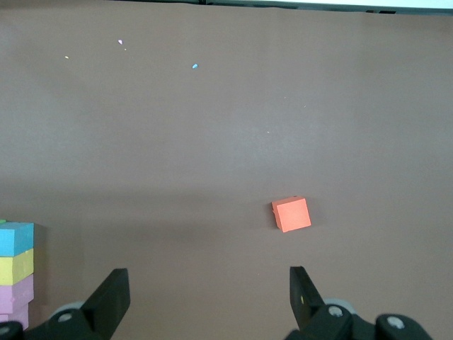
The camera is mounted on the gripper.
Give me the range from the camera to the orange block. Depth: 56.3 centimetres.
How far do I need to slide sideways to line up with the orange block? Close to 14.3 centimetres to the right.
